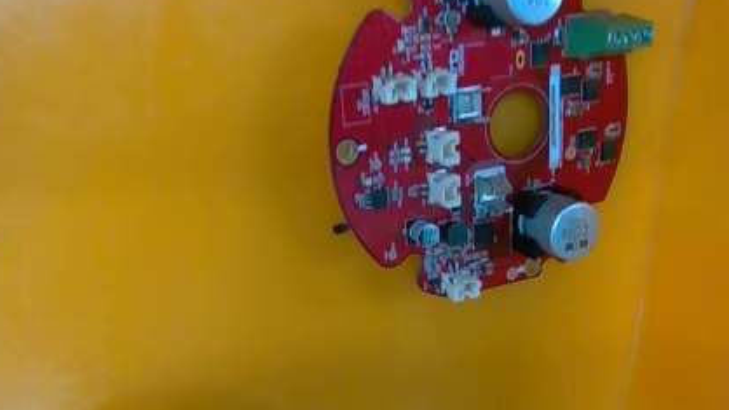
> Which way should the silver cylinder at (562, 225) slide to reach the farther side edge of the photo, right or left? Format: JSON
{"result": "left"}
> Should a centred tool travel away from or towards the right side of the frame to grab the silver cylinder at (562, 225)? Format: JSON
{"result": "towards"}
